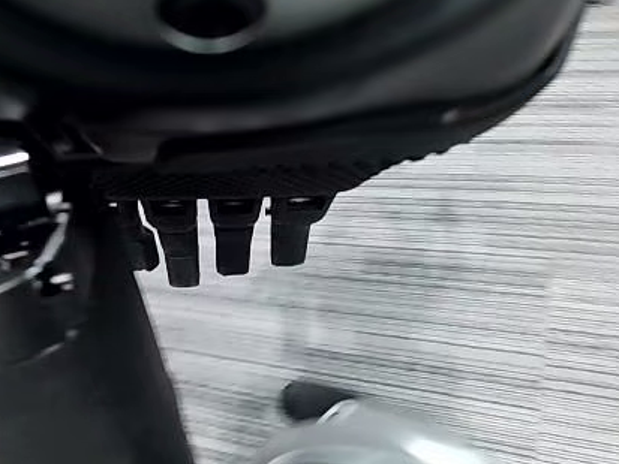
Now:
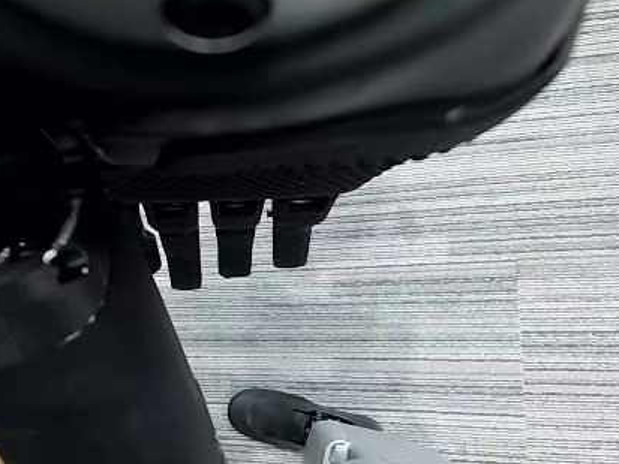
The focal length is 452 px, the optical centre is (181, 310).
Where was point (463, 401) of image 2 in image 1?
[479, 389]
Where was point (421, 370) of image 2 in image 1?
[441, 353]
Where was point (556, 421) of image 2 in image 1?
[571, 419]
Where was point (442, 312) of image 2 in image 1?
[470, 300]
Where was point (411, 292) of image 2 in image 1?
[442, 277]
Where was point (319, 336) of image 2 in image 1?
[345, 309]
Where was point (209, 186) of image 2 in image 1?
on the gripper
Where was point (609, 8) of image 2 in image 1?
out of view
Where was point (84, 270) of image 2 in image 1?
on the gripper
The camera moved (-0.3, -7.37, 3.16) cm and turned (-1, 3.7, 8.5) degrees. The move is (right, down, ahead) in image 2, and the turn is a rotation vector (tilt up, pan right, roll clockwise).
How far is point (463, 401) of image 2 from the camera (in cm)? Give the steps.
Match in image 1: (479, 389)
Lens distortion: small
Corrected for the turn = (479, 389) rotated by (1, -3.7, -8.5) degrees = (446, 337)
Shift in y = 337 - 401 = -64 px
Pixels from centre = 337 - 310 = 27 px
Depth = (focal length × move down - pixels from centre × move ahead) / shift = (452 × (-7.37) - 27 × 3.16) / (-64) = (-3331.24 - 85.32) / (-64) = -3416.56 / (-64) = 53.4 cm
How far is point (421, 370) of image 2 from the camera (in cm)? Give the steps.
Match in image 1: (441, 353)
Lens distortion: small
Corrected for the turn = (441, 353) rotated by (1, -3.7, -8.5) degrees = (406, 308)
Shift in y = 308 - 370 = -62 px
Pixels from centre = 308 - 310 = -2 px
Depth = (focal length × move down - pixels from centre × move ahead) / shift = (452 × (-7.37) - (-2) × 3.16) / (-62) = (-3331.24 - (-6.32)) / (-62) = -3324.92 / (-62) = 53.6 cm
